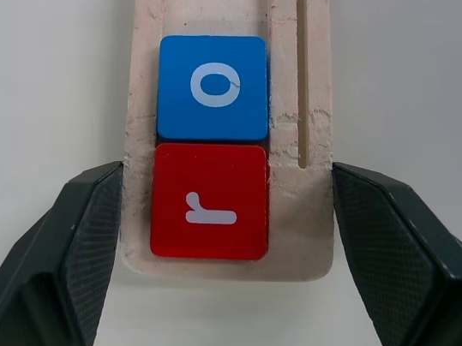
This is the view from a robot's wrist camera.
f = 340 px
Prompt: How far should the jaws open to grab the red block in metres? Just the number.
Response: 0.031

